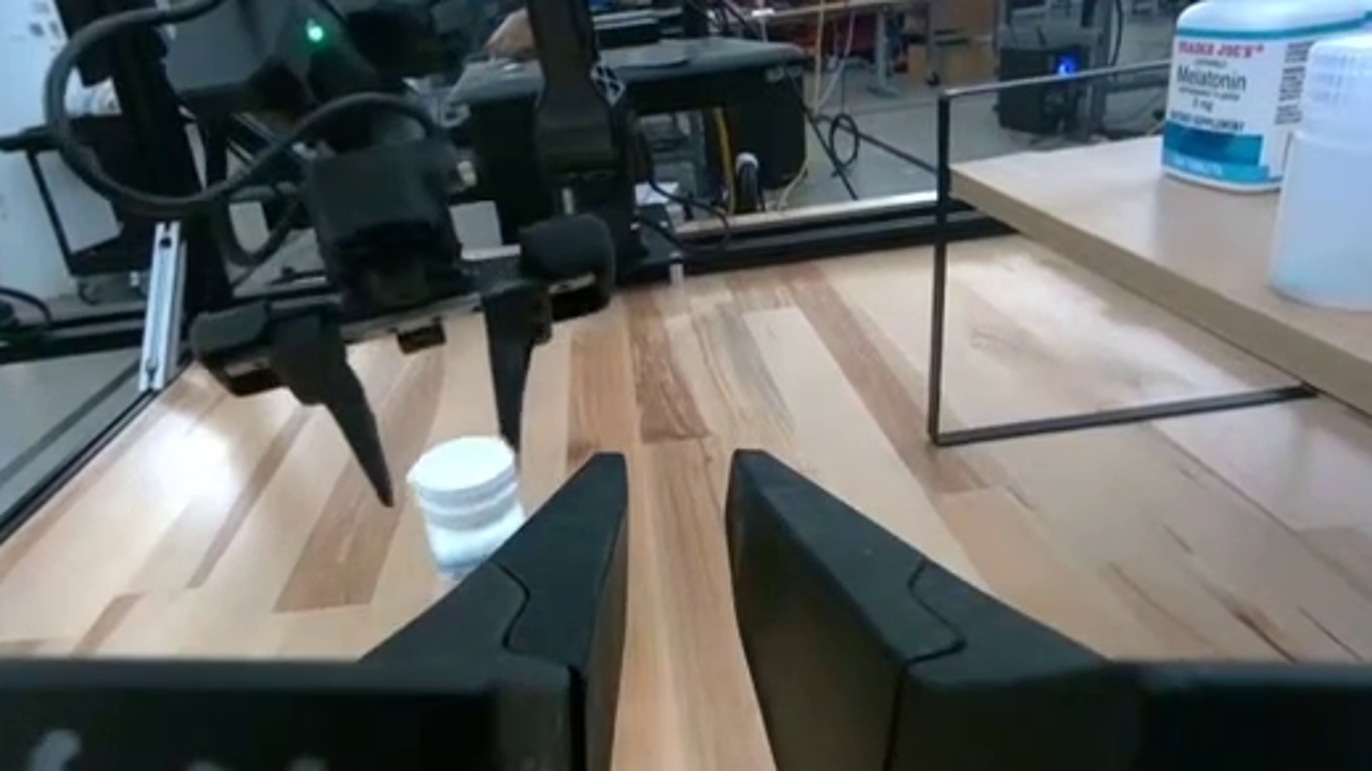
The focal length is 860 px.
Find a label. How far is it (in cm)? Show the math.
Position in the image: (1236, 77)
Opposite edges: (1244, 186), (1262, 34)
Size in pixels = √((1262 - 1244)² + (186 - 34)²) = 153 px
Physical size ≈ 5.0 cm
Distance = focal length × physical size / size in pixels = 860 × 5.0 / 153 = 28.1 cm
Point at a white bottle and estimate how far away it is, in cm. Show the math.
Position in the image: (463, 479)
Opposite edges: (426, 518), (519, 489)
Size in pixels = √((519 - 426)² + (518 - 489)²) = 97 px
Physical size ≈ 3.6 cm
Distance = focal length × physical size / size in pixels = 860 × 3.6 / 97 = 31.9 cm
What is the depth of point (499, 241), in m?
1.024
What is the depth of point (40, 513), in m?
0.507
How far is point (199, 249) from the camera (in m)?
0.770
